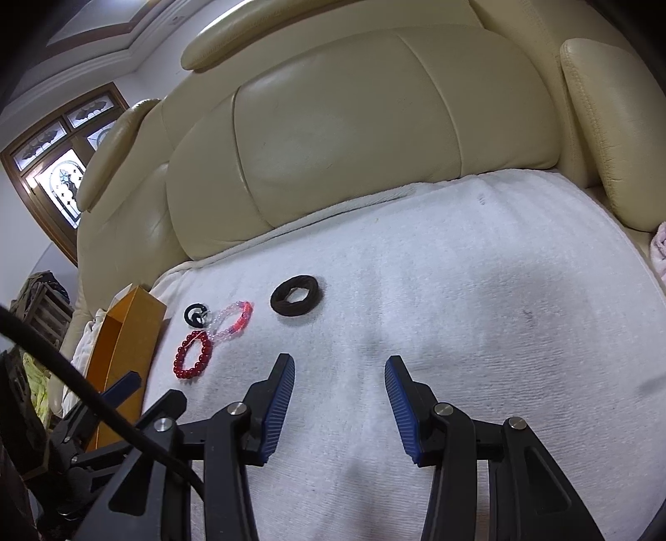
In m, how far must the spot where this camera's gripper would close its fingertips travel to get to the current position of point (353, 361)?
0.052

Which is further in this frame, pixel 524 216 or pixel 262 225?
pixel 262 225

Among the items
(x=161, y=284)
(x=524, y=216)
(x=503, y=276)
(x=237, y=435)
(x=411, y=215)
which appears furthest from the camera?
(x=161, y=284)

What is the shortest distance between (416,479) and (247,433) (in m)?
0.103

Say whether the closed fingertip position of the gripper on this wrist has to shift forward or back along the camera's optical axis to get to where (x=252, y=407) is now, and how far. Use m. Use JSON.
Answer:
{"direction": "back", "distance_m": 0.048}

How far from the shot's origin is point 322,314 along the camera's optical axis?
21.6 centimetres

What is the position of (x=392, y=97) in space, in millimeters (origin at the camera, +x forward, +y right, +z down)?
(236, 66, -236)

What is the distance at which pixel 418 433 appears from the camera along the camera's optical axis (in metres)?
0.071

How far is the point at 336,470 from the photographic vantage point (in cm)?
13.3

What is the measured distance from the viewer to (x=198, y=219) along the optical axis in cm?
37.9

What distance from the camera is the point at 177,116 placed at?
40.2cm

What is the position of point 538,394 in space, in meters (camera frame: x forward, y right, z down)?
(0.105, 0.115, 0.058)

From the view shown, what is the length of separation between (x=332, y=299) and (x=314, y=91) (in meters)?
0.268

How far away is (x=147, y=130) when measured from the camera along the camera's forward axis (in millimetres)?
428

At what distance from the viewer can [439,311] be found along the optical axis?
172 mm

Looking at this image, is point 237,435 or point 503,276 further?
point 503,276

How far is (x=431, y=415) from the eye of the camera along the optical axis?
75mm

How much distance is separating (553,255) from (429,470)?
18.5cm

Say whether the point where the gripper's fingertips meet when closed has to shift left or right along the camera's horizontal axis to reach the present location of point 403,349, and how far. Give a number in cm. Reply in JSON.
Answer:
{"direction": "right", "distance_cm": 4.3}

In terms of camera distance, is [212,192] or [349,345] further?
[212,192]

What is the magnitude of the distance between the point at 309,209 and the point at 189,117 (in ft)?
1.363

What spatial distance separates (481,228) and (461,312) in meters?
0.093

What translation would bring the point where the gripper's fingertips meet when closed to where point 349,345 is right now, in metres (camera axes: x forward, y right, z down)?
(0.058, 0.008, 0.001)

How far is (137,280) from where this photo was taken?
1.572 ft

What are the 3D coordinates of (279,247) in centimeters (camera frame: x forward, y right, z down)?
(31.7, -7.3, -5.9)

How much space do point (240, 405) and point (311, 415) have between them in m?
0.098

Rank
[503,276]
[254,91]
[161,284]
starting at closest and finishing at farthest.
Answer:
1. [503,276]
2. [254,91]
3. [161,284]
